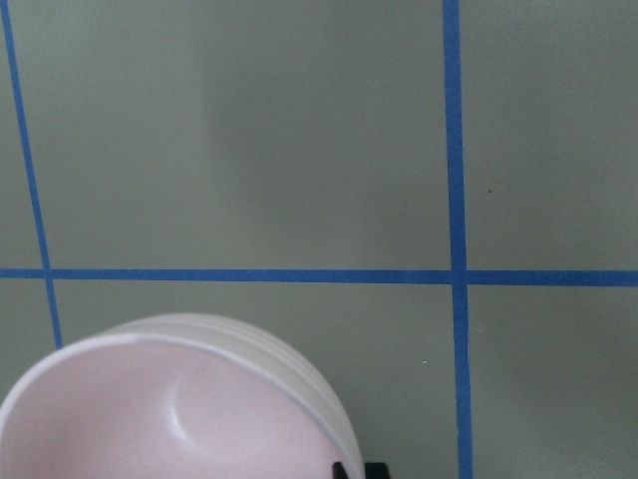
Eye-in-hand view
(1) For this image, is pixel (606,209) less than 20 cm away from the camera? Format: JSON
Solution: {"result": false}
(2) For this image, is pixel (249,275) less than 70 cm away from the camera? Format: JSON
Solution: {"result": true}
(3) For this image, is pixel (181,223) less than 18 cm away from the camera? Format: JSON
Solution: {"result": false}
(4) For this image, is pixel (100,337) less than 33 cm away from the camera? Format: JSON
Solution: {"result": true}
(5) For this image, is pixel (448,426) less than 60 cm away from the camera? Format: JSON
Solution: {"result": true}
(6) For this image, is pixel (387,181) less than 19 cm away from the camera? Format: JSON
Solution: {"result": false}
